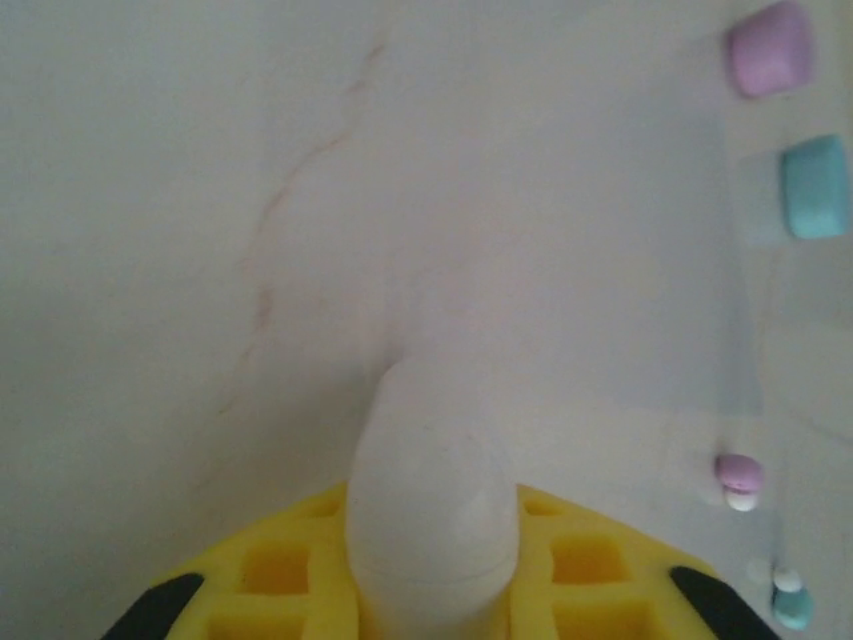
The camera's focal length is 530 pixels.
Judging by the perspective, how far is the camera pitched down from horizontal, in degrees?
49 deg
